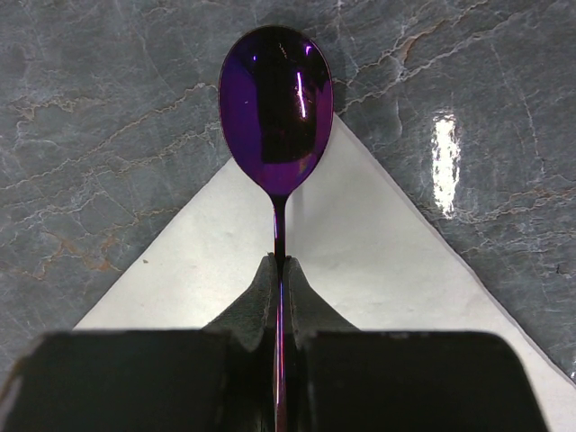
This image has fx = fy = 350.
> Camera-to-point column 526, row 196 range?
approximately 5.1 inches
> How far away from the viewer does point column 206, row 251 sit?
approximately 6.7 inches
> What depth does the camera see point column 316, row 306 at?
approximately 3.6 inches
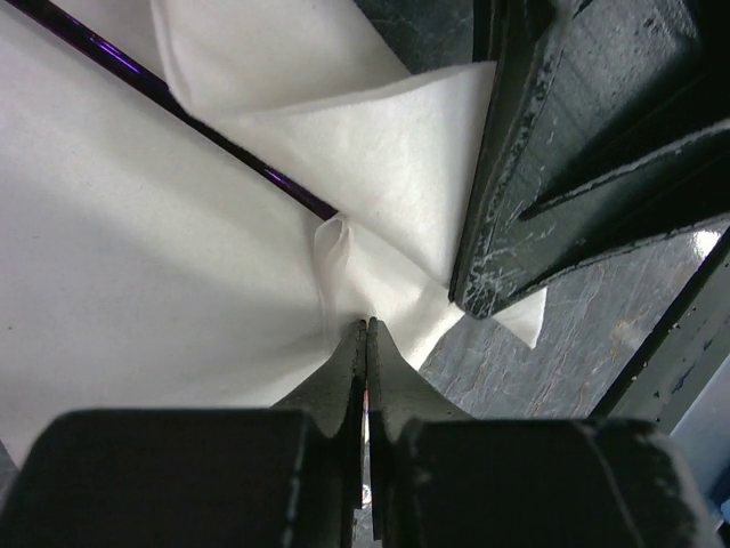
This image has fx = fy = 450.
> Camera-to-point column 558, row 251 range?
approximately 4.3 inches
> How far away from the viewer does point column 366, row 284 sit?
approximately 5.5 inches
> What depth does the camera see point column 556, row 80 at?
approximately 3.1 inches
